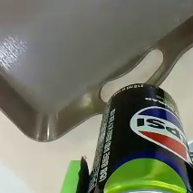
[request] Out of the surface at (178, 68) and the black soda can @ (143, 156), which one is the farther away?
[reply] The surface at (178, 68)
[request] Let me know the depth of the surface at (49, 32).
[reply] 349 mm
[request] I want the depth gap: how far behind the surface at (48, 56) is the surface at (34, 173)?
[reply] 95 mm
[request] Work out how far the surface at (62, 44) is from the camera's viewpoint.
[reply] 353 mm
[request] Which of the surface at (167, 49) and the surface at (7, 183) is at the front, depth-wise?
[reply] The surface at (167, 49)
